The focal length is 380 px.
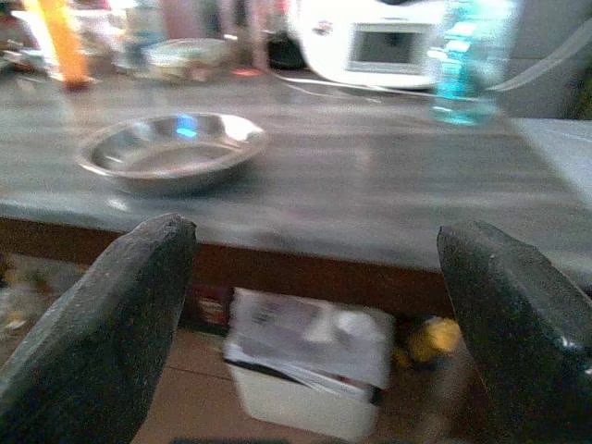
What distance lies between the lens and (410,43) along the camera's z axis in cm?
57.4

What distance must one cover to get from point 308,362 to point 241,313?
0.616 feet

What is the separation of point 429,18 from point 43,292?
3.582 feet

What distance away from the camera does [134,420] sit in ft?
0.223

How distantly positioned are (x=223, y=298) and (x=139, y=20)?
0.675m

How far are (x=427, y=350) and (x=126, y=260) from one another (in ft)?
2.746

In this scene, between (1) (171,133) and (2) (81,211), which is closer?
(2) (81,211)

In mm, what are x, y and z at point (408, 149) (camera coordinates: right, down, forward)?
(127, -76, 420)

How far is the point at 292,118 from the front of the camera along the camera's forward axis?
52.1 centimetres

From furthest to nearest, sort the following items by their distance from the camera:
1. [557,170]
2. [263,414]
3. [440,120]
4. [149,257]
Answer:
[263,414] → [440,120] → [557,170] → [149,257]

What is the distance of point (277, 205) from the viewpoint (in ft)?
1.026

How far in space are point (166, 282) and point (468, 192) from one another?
1.006ft

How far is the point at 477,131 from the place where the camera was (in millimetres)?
470

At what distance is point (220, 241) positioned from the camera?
28.6 cm

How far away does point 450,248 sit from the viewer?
0.096 m

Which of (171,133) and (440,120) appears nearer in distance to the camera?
(171,133)

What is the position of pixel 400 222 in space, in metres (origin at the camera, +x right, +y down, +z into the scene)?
(0.081, 0.004, 0.288)

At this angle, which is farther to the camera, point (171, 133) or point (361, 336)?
point (361, 336)

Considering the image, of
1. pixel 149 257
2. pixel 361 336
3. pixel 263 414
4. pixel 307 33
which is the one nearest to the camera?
pixel 149 257

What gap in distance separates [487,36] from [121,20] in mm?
648

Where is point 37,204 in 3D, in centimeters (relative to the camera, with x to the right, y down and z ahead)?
(-22.3, -1.1, 32.3)

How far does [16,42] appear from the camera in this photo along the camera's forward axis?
2.851 ft

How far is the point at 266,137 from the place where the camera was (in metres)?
0.447
